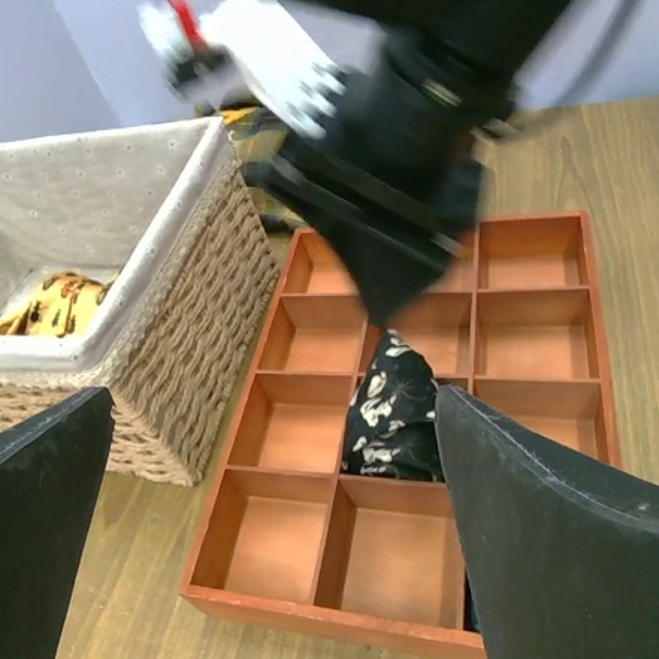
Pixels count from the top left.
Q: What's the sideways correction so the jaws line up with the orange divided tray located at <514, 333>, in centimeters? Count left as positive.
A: -18.8
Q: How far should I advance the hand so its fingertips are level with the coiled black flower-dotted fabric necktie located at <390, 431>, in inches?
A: 4.0
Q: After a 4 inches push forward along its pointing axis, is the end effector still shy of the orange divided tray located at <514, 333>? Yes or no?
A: Yes
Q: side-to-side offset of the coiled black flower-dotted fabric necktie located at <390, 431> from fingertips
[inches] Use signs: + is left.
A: -2.6
